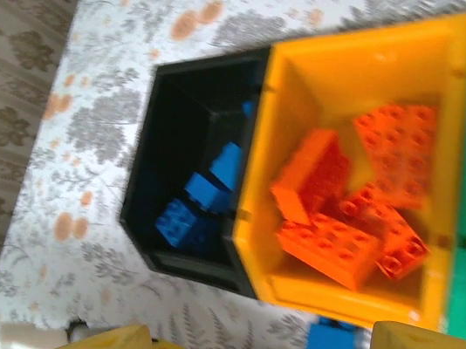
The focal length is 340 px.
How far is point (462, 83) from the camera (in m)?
0.171
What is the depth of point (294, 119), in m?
0.250
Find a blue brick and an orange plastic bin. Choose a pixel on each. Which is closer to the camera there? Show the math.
Blue brick: pixel (331, 342), depth ~ 22.2 cm
Orange plastic bin: pixel (325, 80), depth ~ 24.9 cm
Compare the depths: 22.2 < 24.9
Closer to the camera: blue brick
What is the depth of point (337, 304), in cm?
21.7
